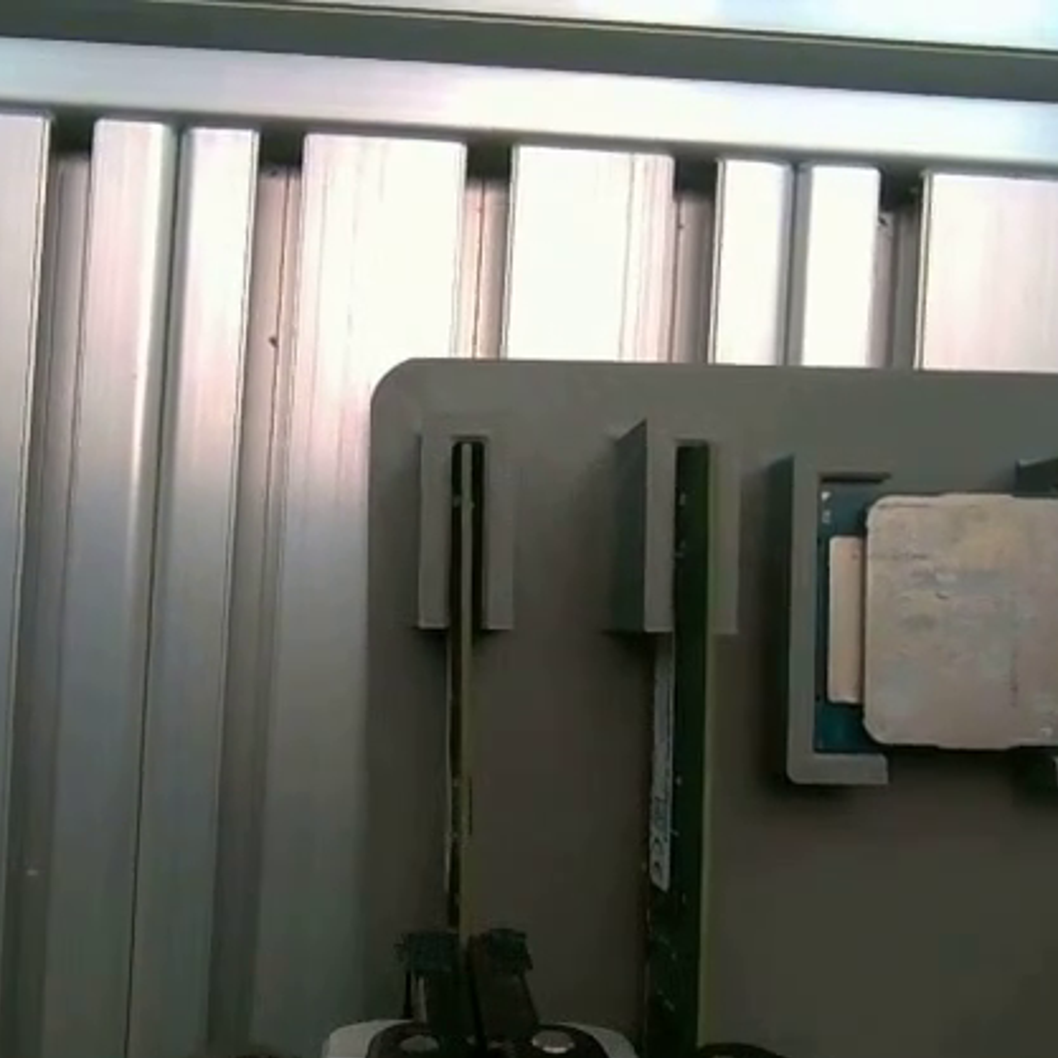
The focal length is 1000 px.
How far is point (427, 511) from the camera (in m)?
0.169
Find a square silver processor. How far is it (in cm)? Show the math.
Location: (983, 615)
Endpoints: (980, 750), (989, 496)
Apparent span = √((989 − 980)² + (750 − 496)²) = 254 px
Real span ≈ 4.3 cm
Distance = focal length × real span ÷ apparent span = 1000 × 4.3 ÷ 254 = 16.9 cm
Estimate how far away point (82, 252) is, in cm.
19.1
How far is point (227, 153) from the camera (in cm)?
19.0
